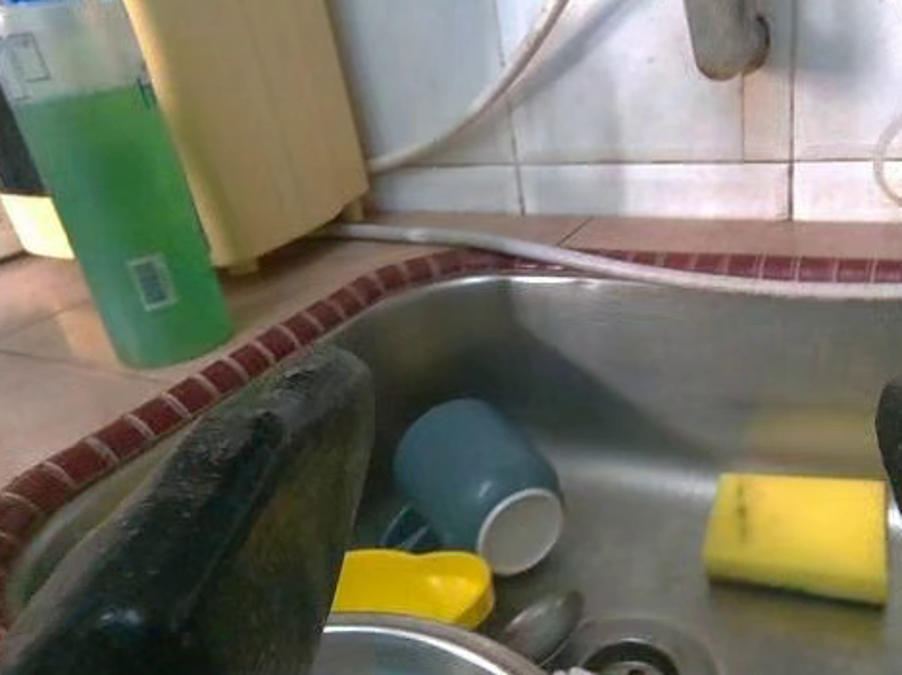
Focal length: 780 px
quick one: does the blue cup move right or left to get to the yellow sponge?

right

Is the width of the yellow sponge over 4 cm?

Yes

The yellow sponge: which way does the drain have to move to get there, right or left?

right

In image coordinates, must the yellow sponge move up or down to reach the drain?

down

